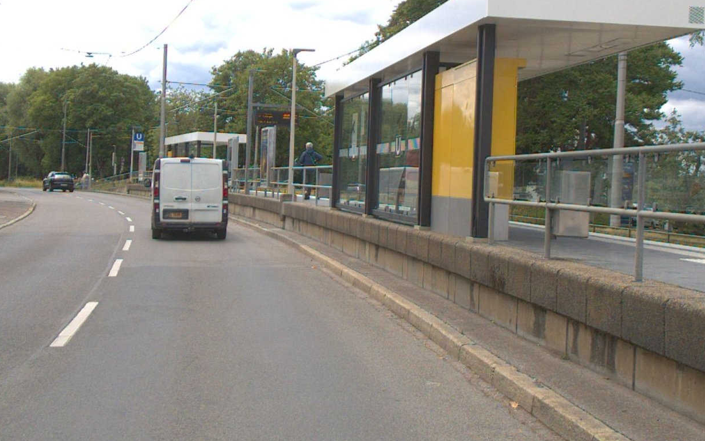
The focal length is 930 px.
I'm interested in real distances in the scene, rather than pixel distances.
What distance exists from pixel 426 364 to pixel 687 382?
263 centimetres

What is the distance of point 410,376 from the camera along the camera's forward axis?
7.55 metres

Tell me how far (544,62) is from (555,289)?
6.43 metres

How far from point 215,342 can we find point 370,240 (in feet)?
22.7

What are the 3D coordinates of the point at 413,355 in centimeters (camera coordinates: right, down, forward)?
(54, 116, 852)

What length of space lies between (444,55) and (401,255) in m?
2.82

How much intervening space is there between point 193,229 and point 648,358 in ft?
53.6

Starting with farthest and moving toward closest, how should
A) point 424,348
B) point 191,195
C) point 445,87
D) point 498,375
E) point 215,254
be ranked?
point 191,195, point 215,254, point 445,87, point 424,348, point 498,375

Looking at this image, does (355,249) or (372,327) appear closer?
(372,327)

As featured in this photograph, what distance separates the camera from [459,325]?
9.33 metres

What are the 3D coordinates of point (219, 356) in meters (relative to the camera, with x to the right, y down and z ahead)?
(-1.17, 1.14, 8.15)

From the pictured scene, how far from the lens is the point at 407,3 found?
159 feet

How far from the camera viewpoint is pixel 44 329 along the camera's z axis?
9.32 metres

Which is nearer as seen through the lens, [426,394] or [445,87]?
[426,394]

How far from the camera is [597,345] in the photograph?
7.13 m

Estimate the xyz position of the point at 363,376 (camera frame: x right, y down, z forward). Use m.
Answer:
(0.09, 1.20, 7.57)

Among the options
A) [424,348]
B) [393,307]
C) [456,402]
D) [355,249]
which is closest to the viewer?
[456,402]

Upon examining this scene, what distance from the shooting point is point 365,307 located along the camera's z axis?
1154cm

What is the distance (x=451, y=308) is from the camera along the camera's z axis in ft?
34.0

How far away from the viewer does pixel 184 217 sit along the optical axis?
71.6 ft

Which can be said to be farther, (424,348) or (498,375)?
(424,348)

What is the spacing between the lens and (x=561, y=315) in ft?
25.9

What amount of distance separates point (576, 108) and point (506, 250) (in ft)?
109
